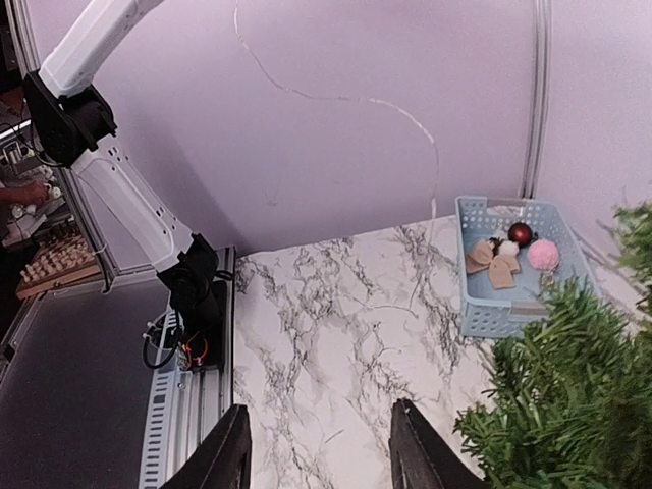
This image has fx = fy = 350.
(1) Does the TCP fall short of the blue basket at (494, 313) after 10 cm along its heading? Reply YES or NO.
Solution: YES
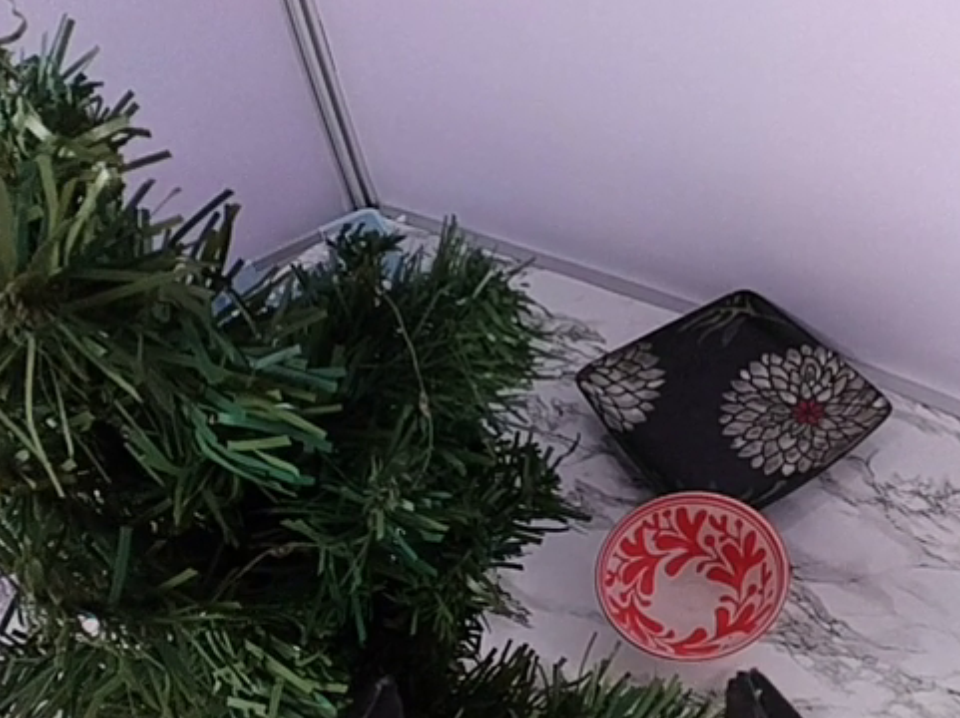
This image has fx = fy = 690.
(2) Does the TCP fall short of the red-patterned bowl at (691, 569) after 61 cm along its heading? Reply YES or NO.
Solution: NO
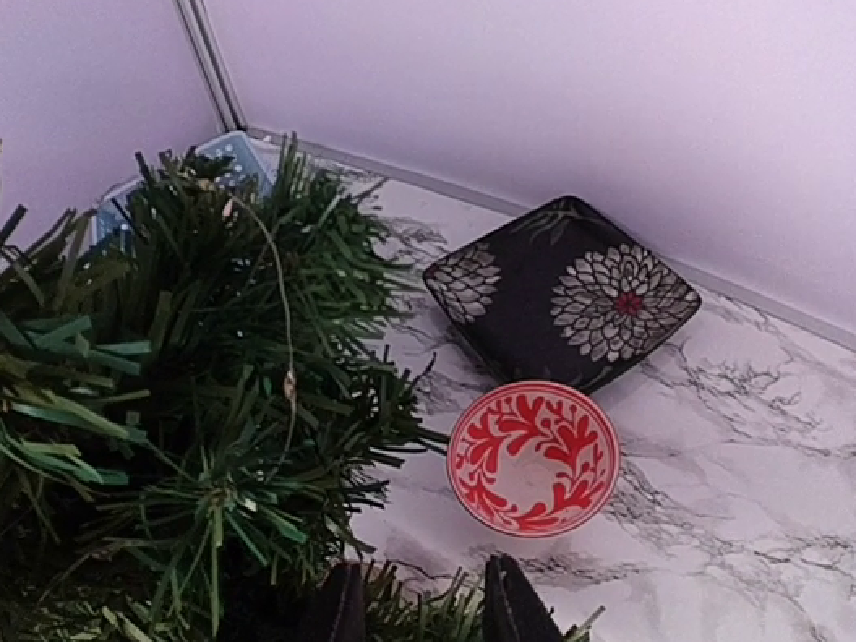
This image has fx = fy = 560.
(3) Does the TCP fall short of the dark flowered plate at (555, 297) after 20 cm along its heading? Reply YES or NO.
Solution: YES
